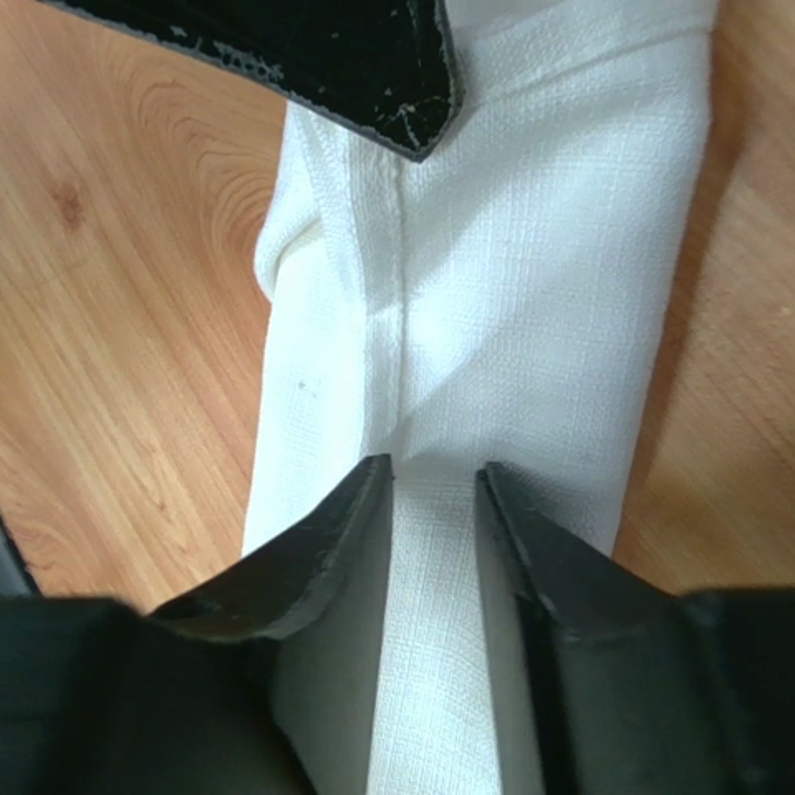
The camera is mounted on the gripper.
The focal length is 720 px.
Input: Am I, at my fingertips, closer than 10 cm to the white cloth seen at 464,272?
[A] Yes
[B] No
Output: [A] Yes
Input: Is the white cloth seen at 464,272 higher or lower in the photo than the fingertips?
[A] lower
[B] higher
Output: [B] higher
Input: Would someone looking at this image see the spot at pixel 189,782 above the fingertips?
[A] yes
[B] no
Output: [B] no
